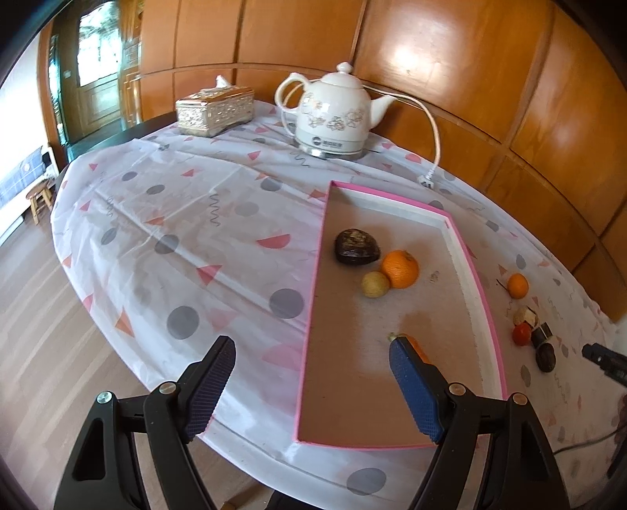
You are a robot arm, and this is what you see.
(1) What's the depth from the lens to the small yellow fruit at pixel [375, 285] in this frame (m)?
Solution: In camera coordinates, the small yellow fruit at pixel [375, 285] has a depth of 0.211 m.
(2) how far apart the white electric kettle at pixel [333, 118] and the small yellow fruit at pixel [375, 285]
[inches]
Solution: The distance separating the white electric kettle at pixel [333, 118] and the small yellow fruit at pixel [375, 285] is roughly 12.6 in.
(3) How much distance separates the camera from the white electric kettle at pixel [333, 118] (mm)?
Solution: Looking through the camera, the white electric kettle at pixel [333, 118] is about 360 mm away.
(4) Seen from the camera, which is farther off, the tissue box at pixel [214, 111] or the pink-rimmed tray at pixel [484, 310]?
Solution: From the camera's viewpoint, the farther of the tissue box at pixel [214, 111] and the pink-rimmed tray at pixel [484, 310] is the tissue box.
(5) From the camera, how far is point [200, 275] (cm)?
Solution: Relative to the camera, point [200, 275] sits at a depth of 21.2 cm.
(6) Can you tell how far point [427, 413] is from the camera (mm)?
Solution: Point [427, 413] sits 66 mm from the camera.
